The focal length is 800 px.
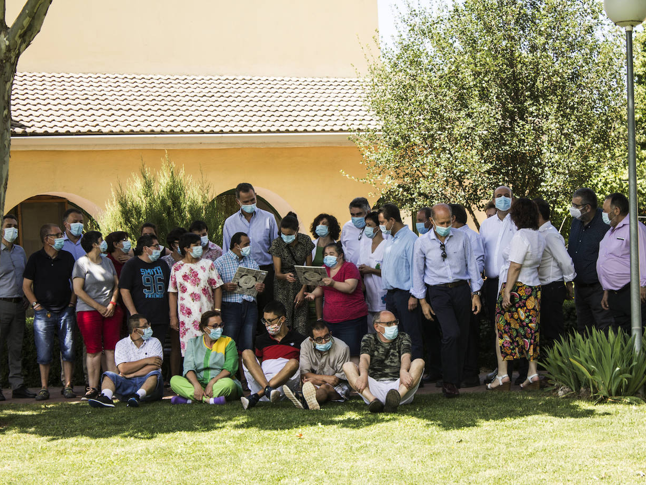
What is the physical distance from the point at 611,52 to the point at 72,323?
10234 mm

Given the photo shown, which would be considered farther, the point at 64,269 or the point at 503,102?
the point at 503,102

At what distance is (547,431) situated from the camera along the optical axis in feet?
20.6

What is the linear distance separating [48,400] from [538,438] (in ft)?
18.0

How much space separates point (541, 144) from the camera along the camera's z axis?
45.7ft

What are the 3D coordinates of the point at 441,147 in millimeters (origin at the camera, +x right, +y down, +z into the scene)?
(2157, -1719, 14512)

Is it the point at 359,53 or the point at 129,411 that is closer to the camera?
the point at 129,411

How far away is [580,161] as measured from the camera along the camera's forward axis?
45.1 ft

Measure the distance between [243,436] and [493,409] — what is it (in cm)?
230

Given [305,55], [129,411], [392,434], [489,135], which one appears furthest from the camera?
[305,55]

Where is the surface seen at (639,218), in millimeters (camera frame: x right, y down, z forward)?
(6605, -502, 16654)

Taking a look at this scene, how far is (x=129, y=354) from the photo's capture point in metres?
8.53

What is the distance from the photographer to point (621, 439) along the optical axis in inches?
235

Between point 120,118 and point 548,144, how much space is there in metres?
8.34

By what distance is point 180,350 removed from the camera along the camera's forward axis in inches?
367

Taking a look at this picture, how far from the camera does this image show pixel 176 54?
63.8 feet

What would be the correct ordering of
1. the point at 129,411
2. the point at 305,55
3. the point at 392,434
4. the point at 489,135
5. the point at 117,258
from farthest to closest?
the point at 305,55 → the point at 489,135 → the point at 117,258 → the point at 129,411 → the point at 392,434

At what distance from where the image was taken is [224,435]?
6665 mm

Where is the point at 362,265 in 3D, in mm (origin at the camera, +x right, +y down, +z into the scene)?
(448, 264, 9122)

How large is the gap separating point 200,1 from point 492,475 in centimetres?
1685

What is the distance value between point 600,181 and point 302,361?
56.6ft

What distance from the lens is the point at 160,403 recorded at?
8.34 metres
